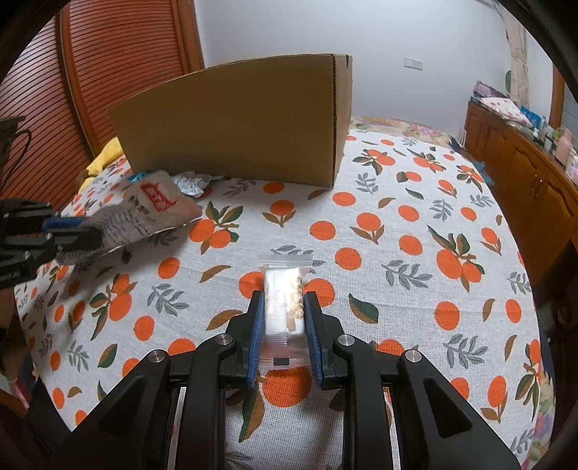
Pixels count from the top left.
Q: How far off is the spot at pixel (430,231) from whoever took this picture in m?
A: approximately 0.155 metres
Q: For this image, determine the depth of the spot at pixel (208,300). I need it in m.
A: approximately 0.134 metres
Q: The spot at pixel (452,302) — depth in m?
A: approximately 0.112 metres
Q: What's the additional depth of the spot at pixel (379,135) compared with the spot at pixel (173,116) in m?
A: approximately 0.107 metres
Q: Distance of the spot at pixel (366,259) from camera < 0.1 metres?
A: no
